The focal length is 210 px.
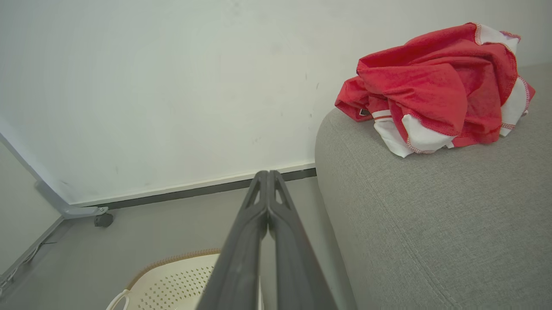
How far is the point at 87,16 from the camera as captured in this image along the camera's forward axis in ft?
1.639

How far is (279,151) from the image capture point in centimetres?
73.3

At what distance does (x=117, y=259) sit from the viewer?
670 millimetres

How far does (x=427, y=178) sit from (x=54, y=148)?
1.094 m

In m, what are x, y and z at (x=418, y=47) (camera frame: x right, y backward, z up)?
(0.201, -0.284, 0.177)

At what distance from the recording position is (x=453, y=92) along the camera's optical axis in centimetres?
23.8

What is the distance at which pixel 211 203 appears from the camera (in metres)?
0.803

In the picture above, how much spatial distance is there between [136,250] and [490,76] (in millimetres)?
941

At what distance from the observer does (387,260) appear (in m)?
0.240

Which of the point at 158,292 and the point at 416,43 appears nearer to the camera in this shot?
the point at 416,43

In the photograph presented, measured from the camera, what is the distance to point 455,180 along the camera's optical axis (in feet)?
0.770

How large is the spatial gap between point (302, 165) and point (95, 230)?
33.73 inches

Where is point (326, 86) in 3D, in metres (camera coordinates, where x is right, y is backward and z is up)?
(0.147, -0.611, 0.253)

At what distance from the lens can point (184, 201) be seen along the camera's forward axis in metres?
0.840

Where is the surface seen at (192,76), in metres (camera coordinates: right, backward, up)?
(-0.241, -0.591, 0.274)

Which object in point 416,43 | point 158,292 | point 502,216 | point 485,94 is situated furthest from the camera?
point 158,292

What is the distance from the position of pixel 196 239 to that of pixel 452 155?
0.693 meters

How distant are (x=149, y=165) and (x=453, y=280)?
0.862 meters

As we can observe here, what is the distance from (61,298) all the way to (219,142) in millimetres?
684

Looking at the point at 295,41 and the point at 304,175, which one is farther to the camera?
the point at 304,175

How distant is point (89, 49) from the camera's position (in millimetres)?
543

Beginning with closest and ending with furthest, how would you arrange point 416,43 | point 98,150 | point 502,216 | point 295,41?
point 502,216, point 416,43, point 295,41, point 98,150
